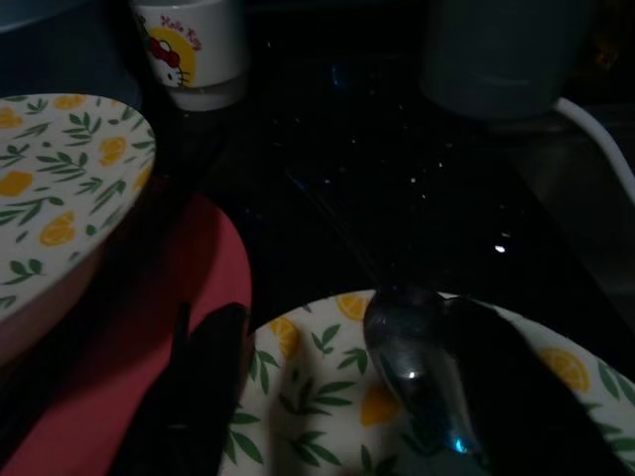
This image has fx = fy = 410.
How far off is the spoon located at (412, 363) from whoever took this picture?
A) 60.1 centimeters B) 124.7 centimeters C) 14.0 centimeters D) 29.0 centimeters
C)
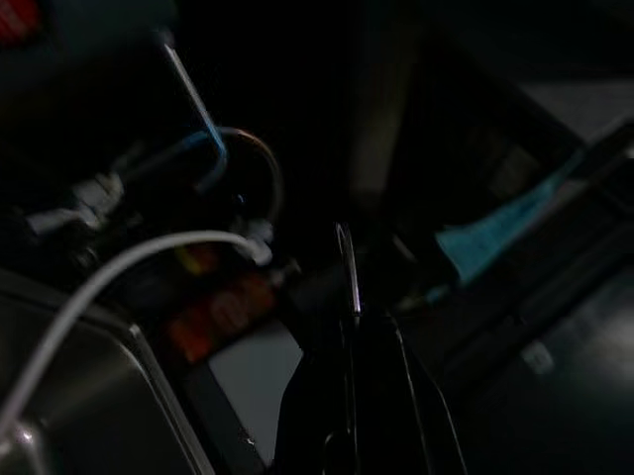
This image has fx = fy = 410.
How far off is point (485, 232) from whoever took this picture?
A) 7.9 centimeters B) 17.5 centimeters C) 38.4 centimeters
C)
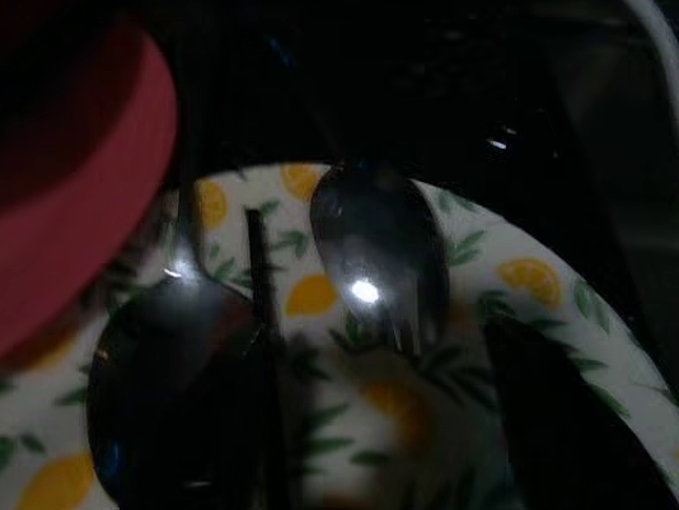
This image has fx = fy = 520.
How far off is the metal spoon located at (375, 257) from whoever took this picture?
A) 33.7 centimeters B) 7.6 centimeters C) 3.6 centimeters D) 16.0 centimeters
D)
